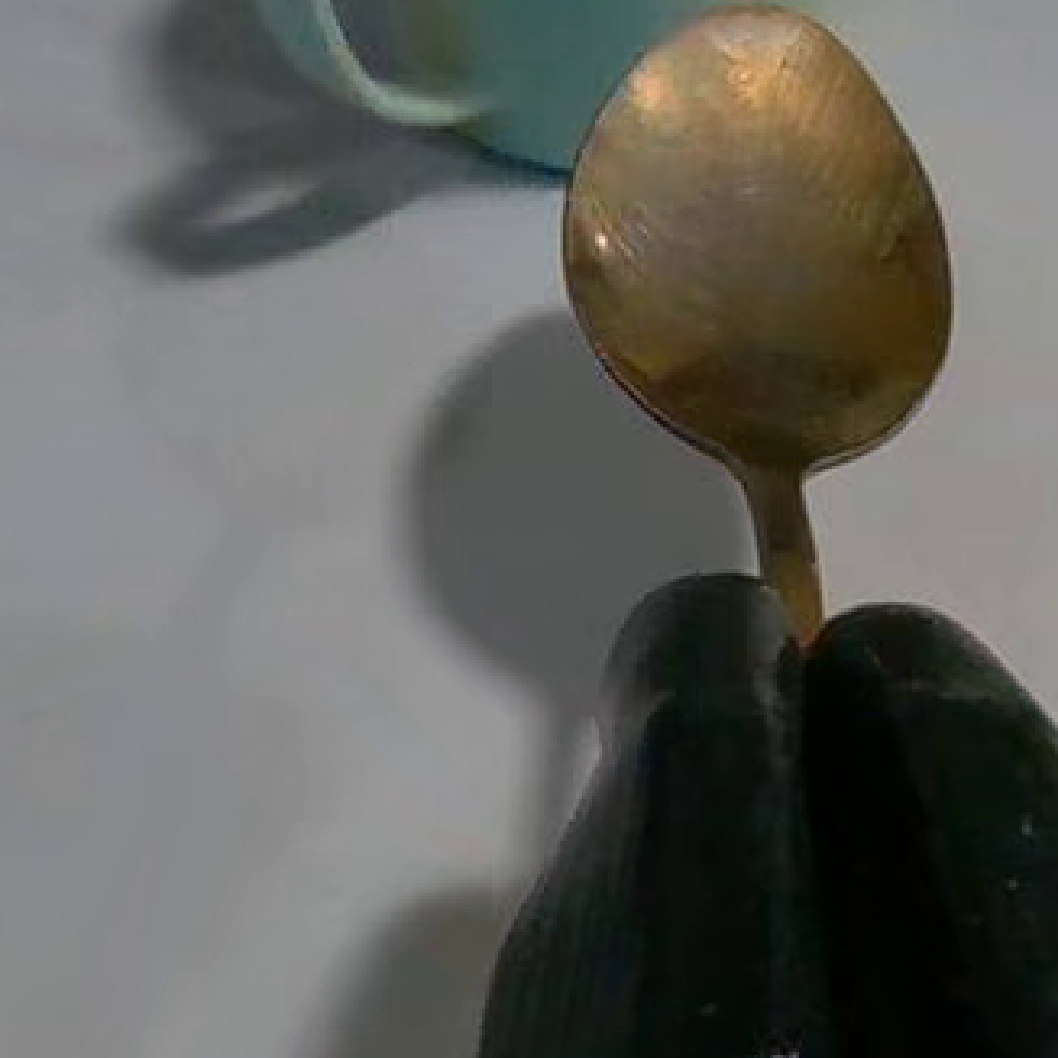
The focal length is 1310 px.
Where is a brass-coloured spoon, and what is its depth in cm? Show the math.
Location: (761, 244)
Opposite edges: (646, 406), (932, 195)
Span in pixels = √((932 - 646)² + (406 - 195)²) = 355 px
Physical span ≈ 3.8 cm
Depth = focal length × physical span / span in pixels = 1310 × 3.8 / 355 = 14.0 cm
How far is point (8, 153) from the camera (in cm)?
18.3
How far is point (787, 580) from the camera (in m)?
0.127
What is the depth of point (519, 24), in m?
0.164
